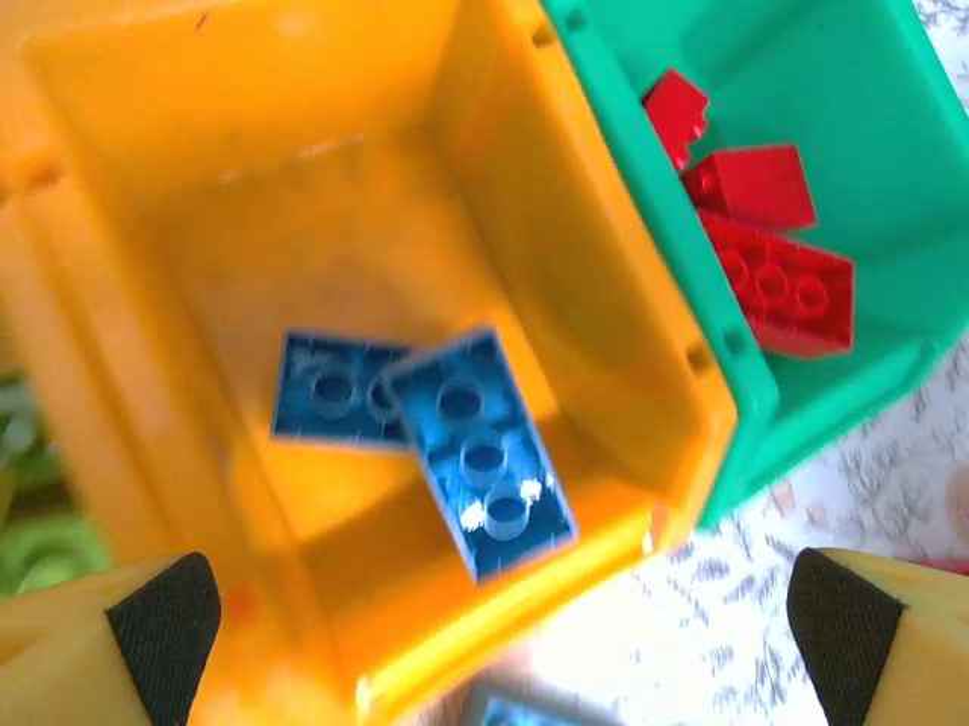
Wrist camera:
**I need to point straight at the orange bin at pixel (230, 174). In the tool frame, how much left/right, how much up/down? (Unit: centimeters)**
8.5 centimeters to the left / 4.4 centimeters up

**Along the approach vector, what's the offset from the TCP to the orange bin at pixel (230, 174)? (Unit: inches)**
roughly 5.0 inches

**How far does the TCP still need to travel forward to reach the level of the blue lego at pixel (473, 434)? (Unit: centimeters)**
roughly 6.4 centimeters

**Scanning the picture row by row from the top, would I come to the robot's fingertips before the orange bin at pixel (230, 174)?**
no

